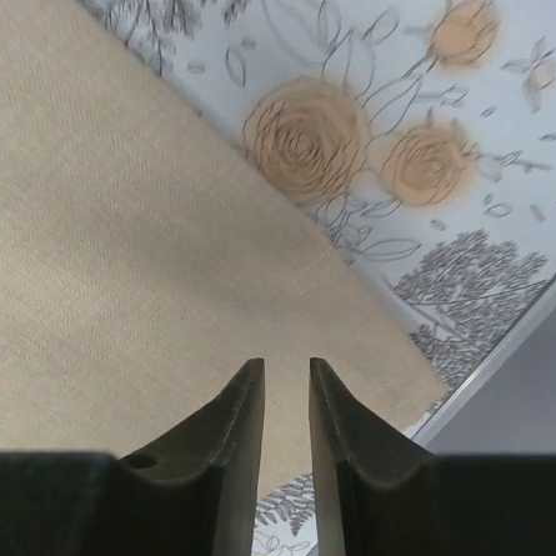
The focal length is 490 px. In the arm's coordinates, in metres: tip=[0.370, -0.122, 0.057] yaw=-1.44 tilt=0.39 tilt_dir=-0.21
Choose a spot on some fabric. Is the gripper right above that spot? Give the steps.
Fabric: at (94, 259)
Spot straight below the gripper: (272, 305)
Gap right in the picture ≈ -0.061 m
Gap up in the picture ≈ 0.023 m
Picture right, in the arm's axes = (cos(yaw), sin(yaw)) = (cos(-1.44), sin(-1.44)) = (0.130, -0.991)
Picture up, in the arm's axes = (-sin(yaw), cos(yaw)) = (0.991, 0.130)
Move = gap right · picture right + gap up · picture up = -0.061 · (0.130, -0.991) + 0.023 · (0.991, 0.130) = (0.015, 0.063) m
New position = tip + move = (0.370, -0.122) + (0.015, 0.063) = (0.385, -0.059) m
Length of the move = √(0.015² + 0.063²) = 0.065 m
Lined up (within 0.02 m)? 0.065 ≥ 0.02, so no
